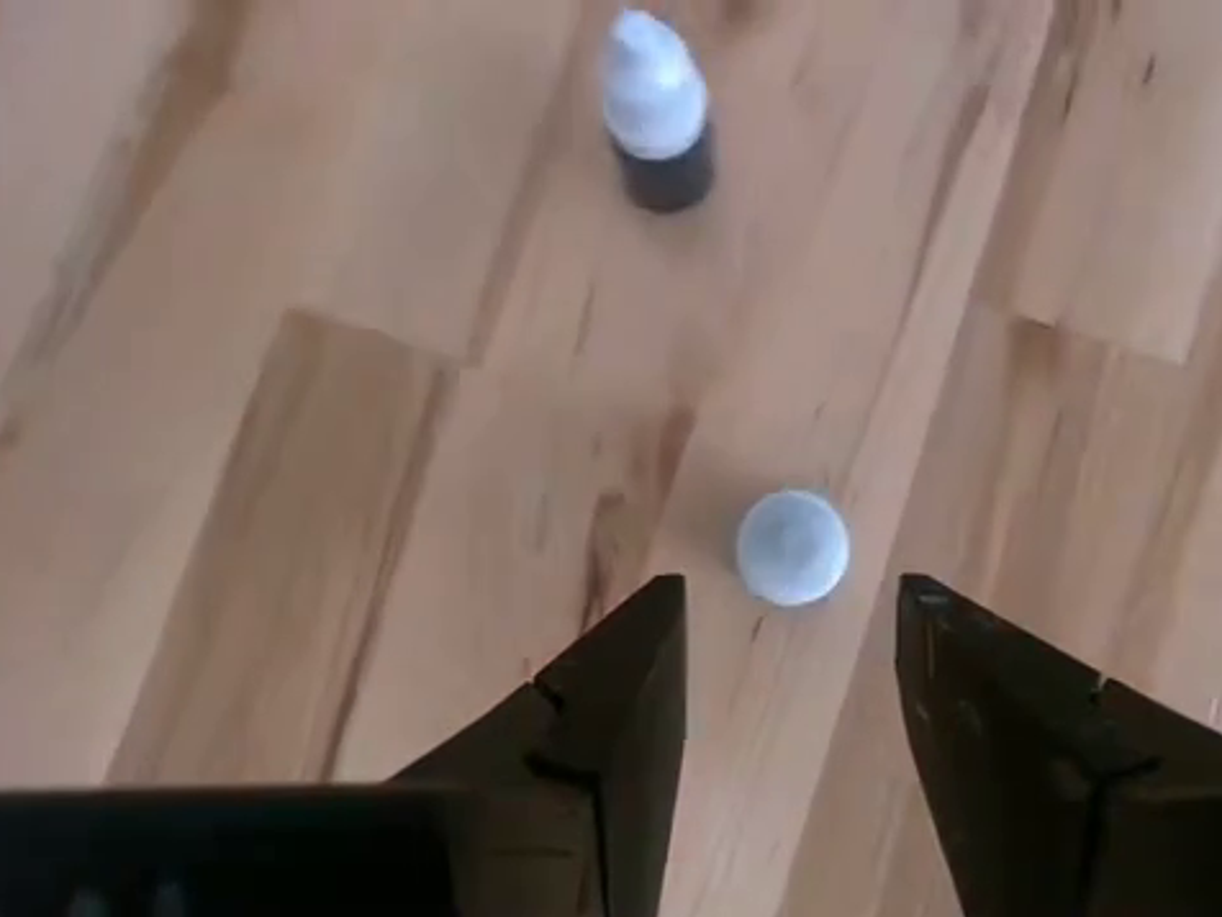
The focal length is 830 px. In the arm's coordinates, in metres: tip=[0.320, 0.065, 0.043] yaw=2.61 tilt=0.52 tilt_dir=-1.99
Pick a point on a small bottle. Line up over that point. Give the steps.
Small bottle: at (789, 545)
Spot straight below the gripper: (793, 605)
Error right in the image ~ -0.001 m
Error up in the image ~ 0.009 m
Image right, in the arm's axes = (cos(yaw), sin(yaw)) = (cos(2.61), sin(2.61)) = (-0.862, 0.507)
Image up, in the arm's axes = (-sin(yaw), cos(yaw)) = (-0.507, -0.862)
Move = error right * image right + error up * image up = -0.001 * (-0.862, 0.507) + 0.009 * (-0.507, -0.862) = (-0.004, -0.008) m
Target = tip + move = (0.320, 0.065) + (-0.004, -0.008) = (0.316, 0.057) m
Length of the move = sqrt((-0.004)**2 + (-0.008)**2) = 0.009 m
Lined up to begin with (within 0.02 m)? 0.009 < 0.02, so yes
